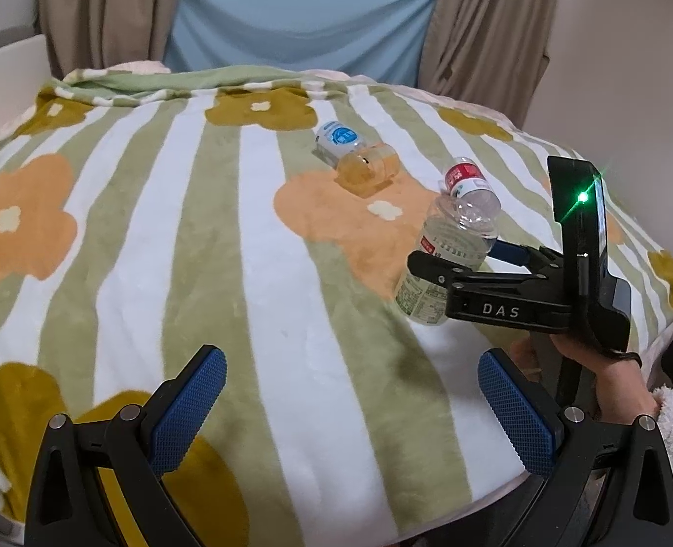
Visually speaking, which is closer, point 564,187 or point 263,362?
point 564,187

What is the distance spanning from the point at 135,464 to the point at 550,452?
0.10 meters

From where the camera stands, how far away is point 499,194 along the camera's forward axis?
495 mm

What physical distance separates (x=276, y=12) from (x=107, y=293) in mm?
1155

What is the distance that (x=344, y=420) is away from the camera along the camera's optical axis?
0.20m

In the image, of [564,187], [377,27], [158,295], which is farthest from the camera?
[377,27]

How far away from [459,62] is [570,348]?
1256 mm

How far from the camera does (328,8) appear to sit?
2.775ft

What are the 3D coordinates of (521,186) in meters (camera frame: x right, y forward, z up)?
(0.379, 0.527, 0.178)

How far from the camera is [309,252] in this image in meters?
0.31

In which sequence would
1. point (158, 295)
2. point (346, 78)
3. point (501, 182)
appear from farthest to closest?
1. point (346, 78)
2. point (501, 182)
3. point (158, 295)

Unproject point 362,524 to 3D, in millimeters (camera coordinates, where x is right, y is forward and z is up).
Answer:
(15, 155, -172)

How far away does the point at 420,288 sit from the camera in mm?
254

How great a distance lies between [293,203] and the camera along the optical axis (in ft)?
1.21

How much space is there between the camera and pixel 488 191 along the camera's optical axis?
1.159 feet

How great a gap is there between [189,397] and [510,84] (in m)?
1.61

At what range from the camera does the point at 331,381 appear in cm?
21.4

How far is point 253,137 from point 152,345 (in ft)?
1.32

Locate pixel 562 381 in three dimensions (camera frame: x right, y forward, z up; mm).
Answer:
(158, 162, -79)

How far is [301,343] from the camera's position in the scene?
23.1 cm

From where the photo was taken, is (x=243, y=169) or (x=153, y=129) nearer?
(x=243, y=169)

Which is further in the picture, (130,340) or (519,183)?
(519,183)

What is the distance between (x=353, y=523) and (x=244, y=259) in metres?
0.24
